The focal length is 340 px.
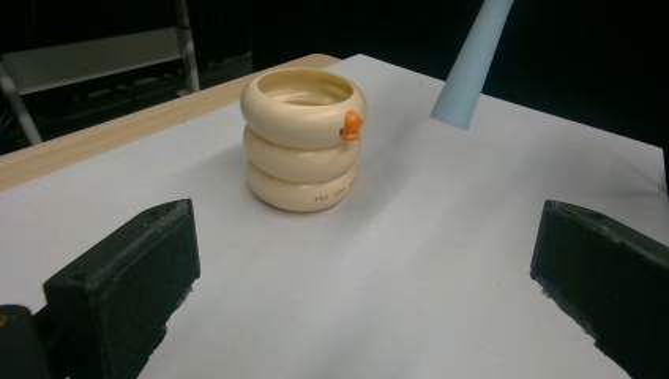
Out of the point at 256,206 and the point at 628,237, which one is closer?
the point at 628,237

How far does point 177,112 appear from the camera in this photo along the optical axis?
1.528 feet

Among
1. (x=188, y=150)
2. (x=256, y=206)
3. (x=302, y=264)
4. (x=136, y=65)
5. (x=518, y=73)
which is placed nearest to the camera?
(x=302, y=264)

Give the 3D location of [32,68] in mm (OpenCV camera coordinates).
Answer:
(-1144, -458, 1288)

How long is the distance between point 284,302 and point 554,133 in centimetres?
45.6

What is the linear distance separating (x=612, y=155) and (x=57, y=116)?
204.0 centimetres

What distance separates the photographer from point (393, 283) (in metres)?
0.26

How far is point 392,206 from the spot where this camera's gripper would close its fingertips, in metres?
0.22

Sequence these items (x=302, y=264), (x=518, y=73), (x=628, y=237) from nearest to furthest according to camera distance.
(x=628, y=237) → (x=302, y=264) → (x=518, y=73)

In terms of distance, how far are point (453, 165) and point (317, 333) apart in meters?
0.26

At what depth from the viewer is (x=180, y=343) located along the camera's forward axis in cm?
20.4

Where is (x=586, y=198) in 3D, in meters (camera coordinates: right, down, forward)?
(0.274, 0.009, 0.371)

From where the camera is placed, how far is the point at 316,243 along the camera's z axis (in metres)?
0.28

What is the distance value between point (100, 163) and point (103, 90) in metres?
1.86

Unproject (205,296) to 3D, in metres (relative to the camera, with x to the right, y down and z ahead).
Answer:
(-0.087, 0.072, 0.231)

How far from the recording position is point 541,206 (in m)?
0.35

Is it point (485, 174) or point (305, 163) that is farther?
point (485, 174)

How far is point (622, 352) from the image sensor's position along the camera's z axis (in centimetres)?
6.4

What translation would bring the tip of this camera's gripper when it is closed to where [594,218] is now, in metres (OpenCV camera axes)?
(0.045, -0.001, -0.043)

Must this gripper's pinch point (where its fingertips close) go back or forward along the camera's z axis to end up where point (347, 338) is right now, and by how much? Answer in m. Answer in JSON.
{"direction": "forward", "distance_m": 0.105}

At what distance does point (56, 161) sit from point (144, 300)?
1.287 feet

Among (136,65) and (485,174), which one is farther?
(136,65)

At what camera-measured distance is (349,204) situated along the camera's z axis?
321mm

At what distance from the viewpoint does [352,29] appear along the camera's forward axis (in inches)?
40.52

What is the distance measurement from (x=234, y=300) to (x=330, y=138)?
0.13m

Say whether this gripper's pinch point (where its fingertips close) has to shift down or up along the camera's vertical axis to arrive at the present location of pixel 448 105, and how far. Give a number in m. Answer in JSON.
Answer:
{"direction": "up", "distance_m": 0.065}

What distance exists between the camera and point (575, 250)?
7.2 centimetres
